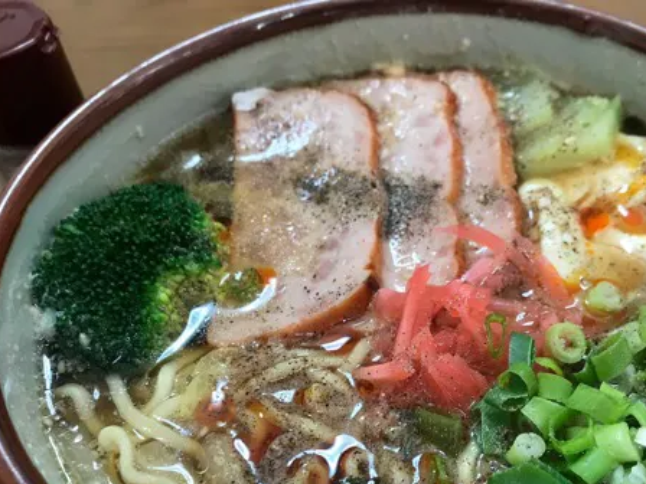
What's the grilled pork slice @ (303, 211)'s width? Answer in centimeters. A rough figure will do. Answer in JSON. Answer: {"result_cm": 4}
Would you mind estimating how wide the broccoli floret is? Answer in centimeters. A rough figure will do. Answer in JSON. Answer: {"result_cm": 5}
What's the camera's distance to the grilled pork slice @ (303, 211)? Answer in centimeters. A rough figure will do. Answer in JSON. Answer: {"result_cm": 31}
